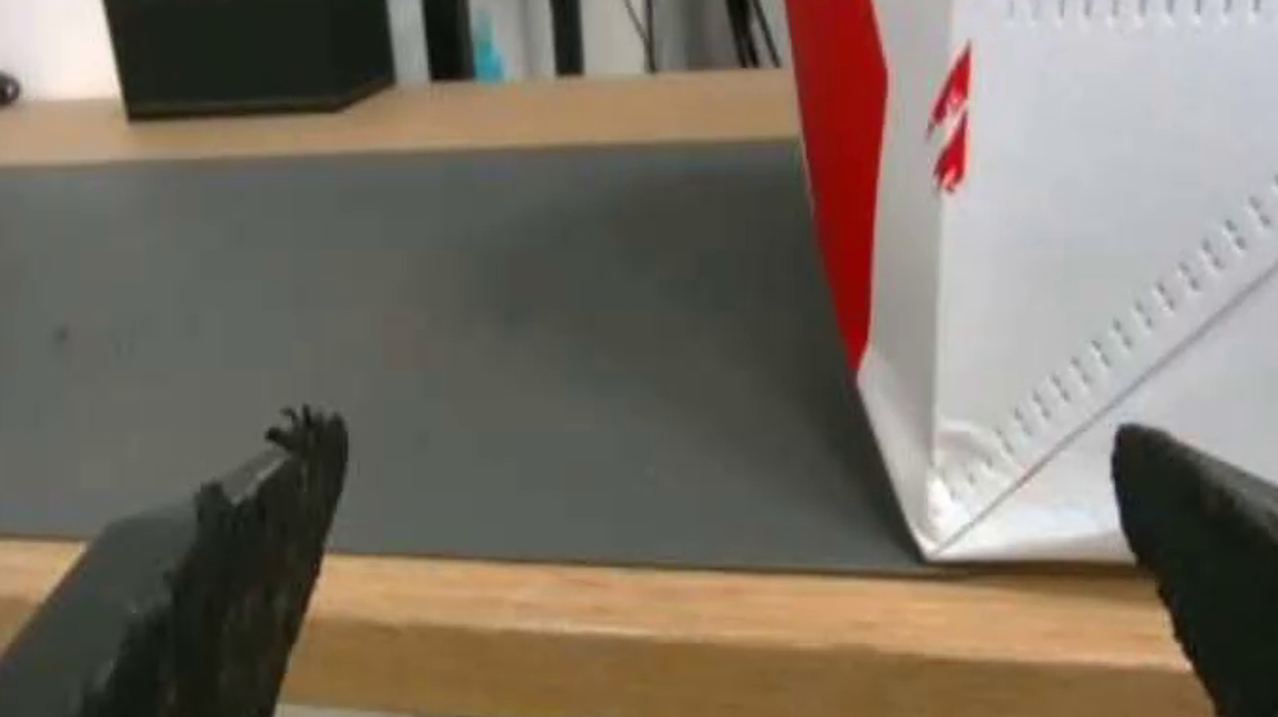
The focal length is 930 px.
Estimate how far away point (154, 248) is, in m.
0.50
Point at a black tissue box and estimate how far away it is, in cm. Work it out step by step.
Location: (260, 33)
Edge pixels: (114, 47), (386, 23)
Size in the image = √((386 - 114)² + (47 - 23)²) = 273 px
Real size ≈ 22.4 cm
Distance = focal length × real size / size in the image = 930 × 22.4 / 273 = 76.3 cm
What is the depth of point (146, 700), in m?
0.08
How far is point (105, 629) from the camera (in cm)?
8.3
